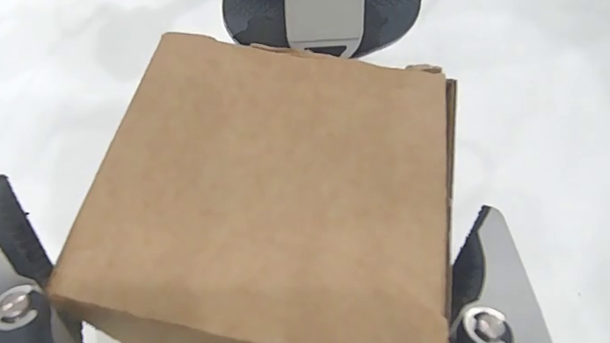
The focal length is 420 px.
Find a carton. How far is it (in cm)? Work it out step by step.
Pixel: (269, 221)
Endpoints: (87, 194), (448, 245)
Apparent size = sqrt((448 - 87)^2 + (245 - 194)^2) = 365 px
Physical size: about 8.0 cm
Distance = focal length * physical size / apparent size = 420 * 8.0 / 365 = 9.2 cm
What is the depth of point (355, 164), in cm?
9.7
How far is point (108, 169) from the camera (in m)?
0.100
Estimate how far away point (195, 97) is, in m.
0.109
